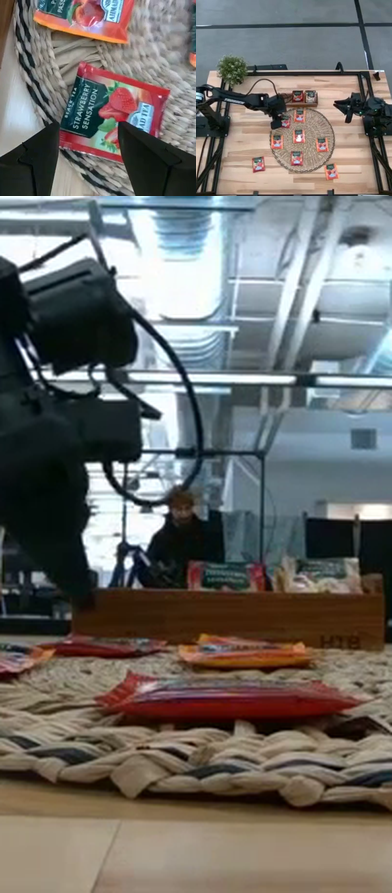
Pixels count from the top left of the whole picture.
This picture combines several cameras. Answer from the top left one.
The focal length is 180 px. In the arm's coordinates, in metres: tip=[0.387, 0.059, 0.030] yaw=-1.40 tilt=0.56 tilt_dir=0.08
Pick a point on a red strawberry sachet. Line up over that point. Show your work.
Red strawberry sachet: pixel (115, 113)
Spot straight below the gripper: (85, 131)
Offset right in the picture ~ 0.023 m
Offset up in the picture ~ 0.013 m
Picture right, in the arm's axes = (cos(yaw), sin(yaw)) = (cos(-1.40), sin(-1.40)) = (0.170, -0.985)
Picture up, in the arm's axes = (-sin(yaw), cos(yaw)) = (0.985, 0.170)
Move = offset right * picture right + offset up * picture up = 0.023 * (0.170, -0.985) + 0.013 * (0.985, 0.170) = (0.017, -0.020) m
New position = tip + move = (0.387, 0.059) + (0.017, -0.020) = (0.404, 0.039) m
Length of the move = sqrt(0.017**2 + (-0.020)**2) = 0.026 m
Already lined up (within 0.02 m)? 0.026 >= 0.02, so no
